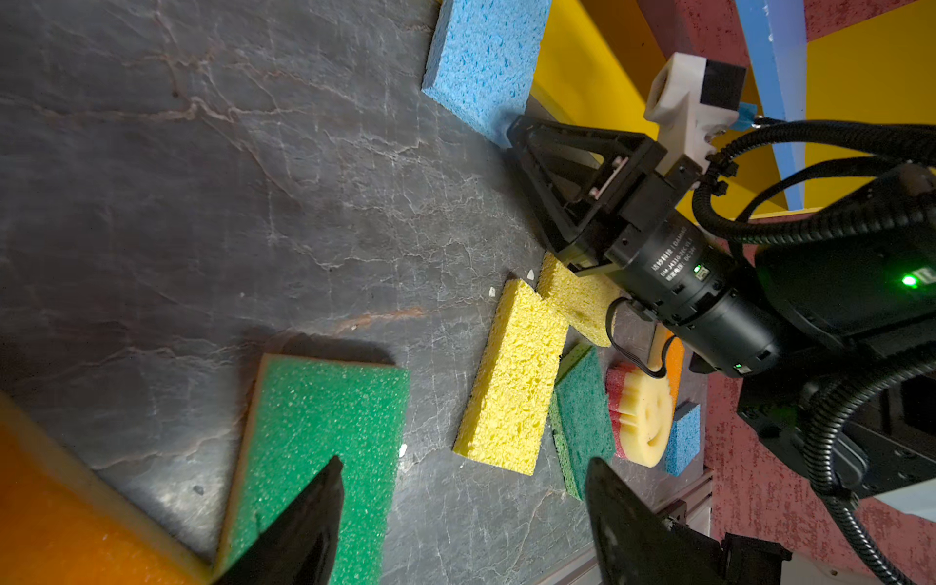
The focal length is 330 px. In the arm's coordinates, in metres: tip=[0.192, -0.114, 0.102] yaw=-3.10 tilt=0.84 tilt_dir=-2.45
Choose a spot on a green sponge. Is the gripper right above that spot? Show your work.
Green sponge: at (580, 419)
Where the gripper would land: (350, 410)
Offset right in the image ≈ 0.209 m
Offset up in the image ≈ -0.056 m
Image right, in the arm's axes = (cos(yaw), sin(yaw)) = (cos(-3.10), sin(-3.10)) = (-0.999, -0.042)
Image up, in the arm's axes = (-sin(yaw), cos(yaw)) = (0.042, -0.999)
Move = offset right * image right + offset up * image up = 0.209 * (-0.999, -0.042) + (-0.056) * (0.042, -0.999) = (-0.211, 0.047) m
Goal = tip + move = (0.192, -0.114) + (-0.211, 0.047) = (-0.019, -0.067) m
Distance to move = sqrt((-0.211)^2 + 0.047^2) = 0.216 m
Lined up (within 0.02 m)? 0.216 >= 0.02, so no
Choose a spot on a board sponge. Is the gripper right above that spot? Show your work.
Board sponge: at (498, 439)
Where the gripper would land: (350, 410)
Offset right in the image ≈ 0.104 m
Offset up in the image ≈ -0.043 m
Image right, in the arm's axes = (cos(yaw), sin(yaw)) = (cos(-3.10), sin(-3.10)) = (-0.999, -0.042)
Image up, in the arm's axes = (-sin(yaw), cos(yaw)) = (0.042, -0.999)
Move = offset right * image right + offset up * image up = 0.104 * (-0.999, -0.042) + (-0.043) * (0.042, -0.999) = (-0.106, 0.039) m
Goal = tip + move = (0.192, -0.114) + (-0.106, 0.039) = (0.086, -0.075) m
Distance to move = sqrt((-0.106)^2 + 0.039^2) = 0.113 m
Lined up (within 0.02 m)? 0.113 >= 0.02, so no
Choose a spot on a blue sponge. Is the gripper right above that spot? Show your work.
Blue sponge: at (489, 33)
Where the gripper would land: (350, 410)
Offset right in the image ≈ 0.091 m
Offset up in the image ≈ 0.204 m
Image right, in the arm's axes = (cos(yaw), sin(yaw)) = (cos(-3.10), sin(-3.10)) = (-0.999, -0.042)
Image up, in the arm's axes = (-sin(yaw), cos(yaw)) = (0.042, -0.999)
Move = offset right * image right + offset up * image up = 0.091 * (-0.999, -0.042) + 0.204 * (0.042, -0.999) = (-0.082, -0.208) m
Goal = tip + move = (0.192, -0.114) + (-0.082, -0.208) = (0.110, -0.322) m
Distance to move = sqrt((-0.082)^2 + (-0.208)^2) = 0.224 m
Lined up (within 0.02 m)? 0.224 >= 0.02, so no
